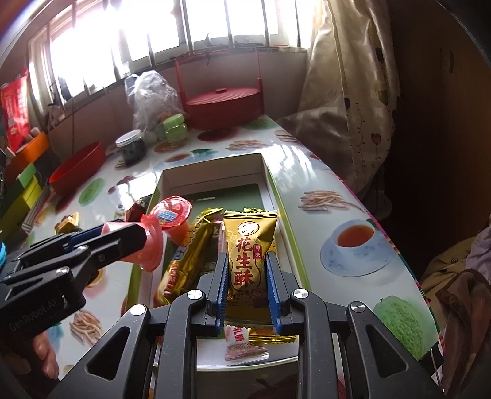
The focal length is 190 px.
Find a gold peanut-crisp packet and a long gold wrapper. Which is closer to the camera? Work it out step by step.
Gold peanut-crisp packet: at (249, 232), depth ≈ 12.2 cm
Long gold wrapper: at (181, 273), depth ≈ 15.2 cm
Depths: 12.2 < 15.2
Answer: gold peanut-crisp packet
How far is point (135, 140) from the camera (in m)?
0.36
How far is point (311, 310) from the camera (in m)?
0.07
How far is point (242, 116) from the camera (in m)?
0.44
